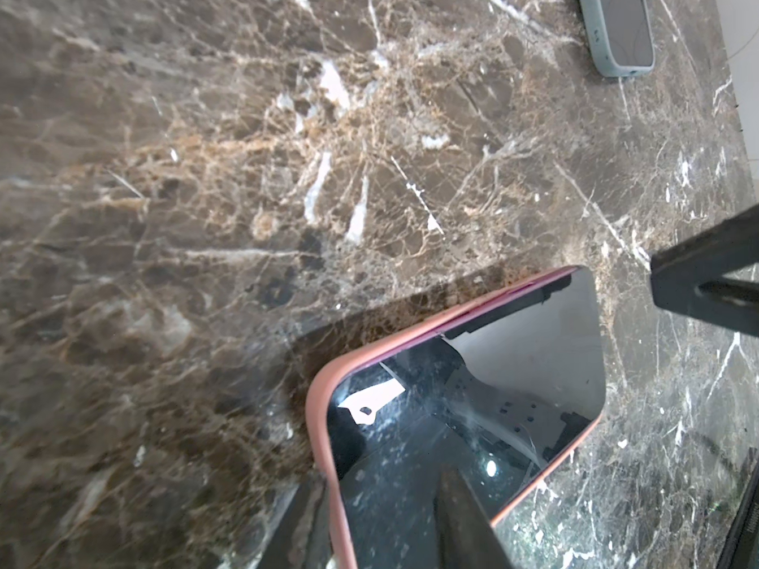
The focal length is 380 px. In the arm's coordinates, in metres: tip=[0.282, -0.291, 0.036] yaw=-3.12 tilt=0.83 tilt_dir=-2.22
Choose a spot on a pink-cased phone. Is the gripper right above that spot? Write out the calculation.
Pink-cased phone: pixel (377, 351)
Where the gripper would land: (350, 481)
Offset right in the picture ≈ 0.007 m
Offset up in the picture ≈ 0.033 m
Picture right, in the arm's axes = (cos(yaw), sin(yaw)) = (cos(-3.12), sin(-3.12)) = (-1.000, -0.022)
Picture up, in the arm's axes = (-sin(yaw), cos(yaw)) = (0.022, -1.000)
Move = offset right · picture right + offset up · picture up = 0.007 · (-1.000, -0.022) + 0.033 · (0.022, -1.000) = (-0.006, -0.033) m
Target = tip + move = (0.282, -0.291) + (-0.006, -0.033) = (0.276, -0.324) m
Length of the move = √((-0.006)² + (-0.033)²) = 0.034 m
Lined up (within 0.02 m)? 0.034 ≥ 0.02, so no
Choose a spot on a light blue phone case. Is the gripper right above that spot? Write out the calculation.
Light blue phone case: pixel (610, 69)
Where the gripper would land: (350, 481)
Offset right in the picture ≈ 0.184 m
Offset up in the picture ≈ 0.191 m
Picture right, in the arm's axes = (cos(yaw), sin(yaw)) = (cos(-3.12), sin(-3.12)) = (-1.000, -0.022)
Picture up, in the arm's axes = (-sin(yaw), cos(yaw)) = (0.022, -1.000)
Move = offset right · picture right + offset up · picture up = 0.184 · (-1.000, -0.022) + 0.191 · (0.022, -1.000) = (-0.180, -0.195) m
Target = tip + move = (0.282, -0.291) + (-0.180, -0.195) = (0.102, -0.486) m
Length of the move = √((-0.180)² + (-0.195)²) = 0.265 m
Lined up (within 0.02 m)? 0.265 ≥ 0.02, so no
